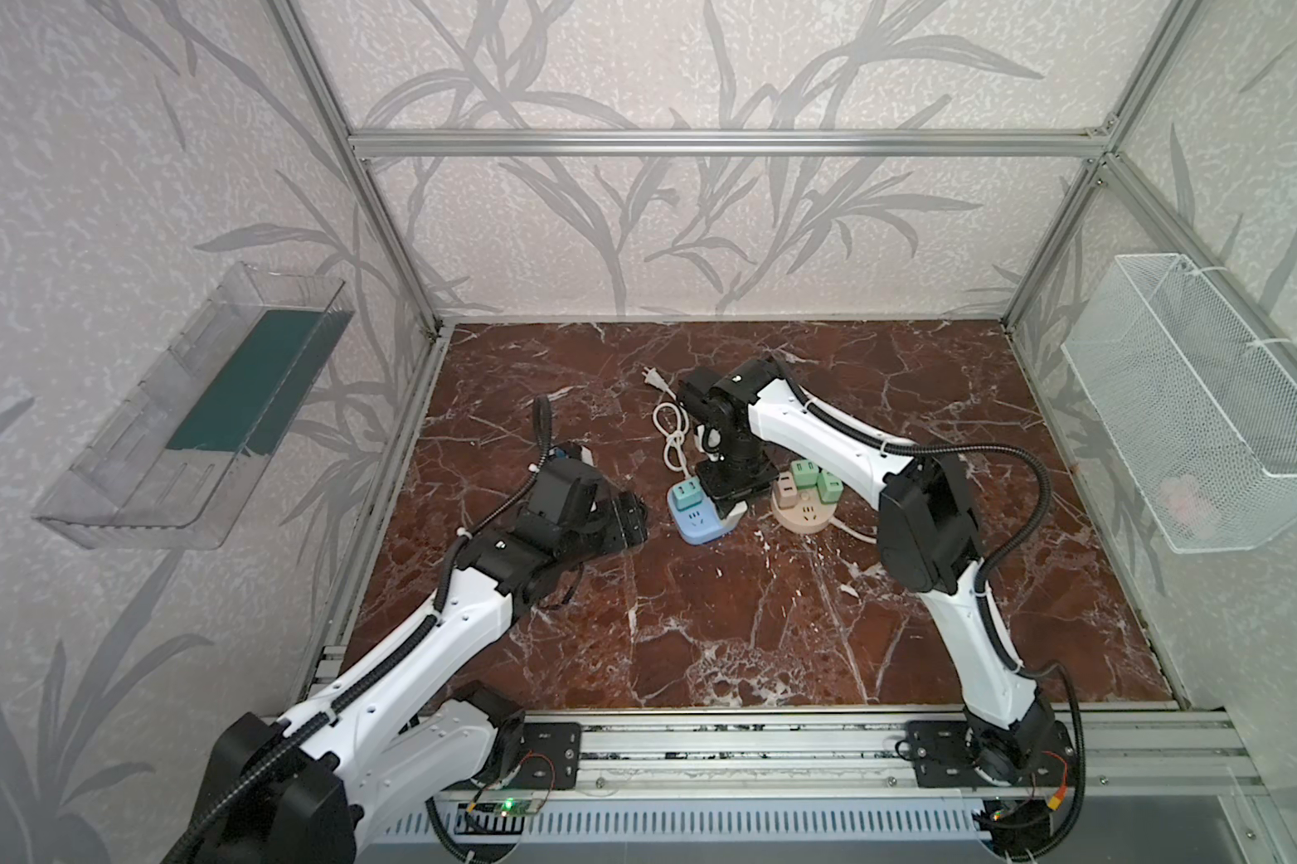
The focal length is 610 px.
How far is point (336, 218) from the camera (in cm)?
97.1
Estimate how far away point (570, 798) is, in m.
0.729
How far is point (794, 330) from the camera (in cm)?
123.6
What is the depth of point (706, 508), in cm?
93.9
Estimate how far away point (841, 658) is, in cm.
83.0
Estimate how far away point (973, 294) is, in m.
1.250
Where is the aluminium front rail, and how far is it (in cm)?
(1158, 752), 76.9 cm
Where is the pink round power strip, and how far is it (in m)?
(811, 513), 0.939 m
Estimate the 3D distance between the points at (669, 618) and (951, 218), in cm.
84.5
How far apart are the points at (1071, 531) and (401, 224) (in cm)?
123.3
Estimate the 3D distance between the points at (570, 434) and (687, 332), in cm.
31.6
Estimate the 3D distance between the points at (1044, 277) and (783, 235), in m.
0.505
